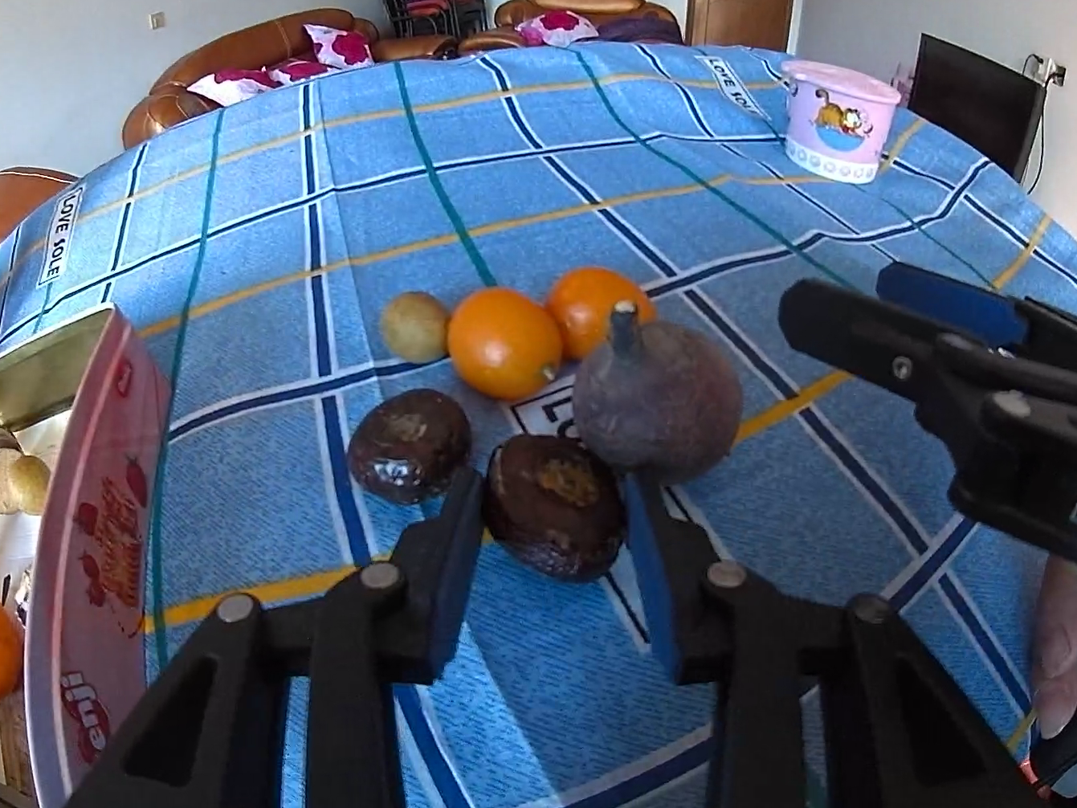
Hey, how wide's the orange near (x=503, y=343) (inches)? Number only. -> 1.5
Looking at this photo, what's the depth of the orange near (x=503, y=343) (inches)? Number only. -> 6.1
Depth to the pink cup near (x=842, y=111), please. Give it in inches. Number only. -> 11.5
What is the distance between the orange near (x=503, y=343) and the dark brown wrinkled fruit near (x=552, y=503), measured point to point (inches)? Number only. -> 2.4
